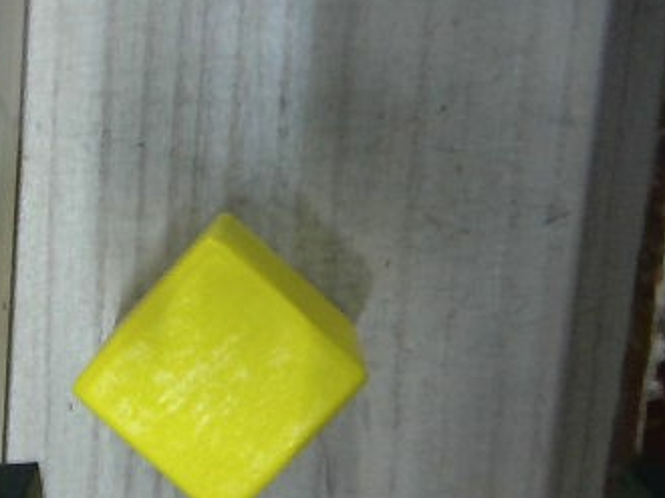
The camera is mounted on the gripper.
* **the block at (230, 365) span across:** 49 millimeters
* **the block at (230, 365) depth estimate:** 207 millimeters
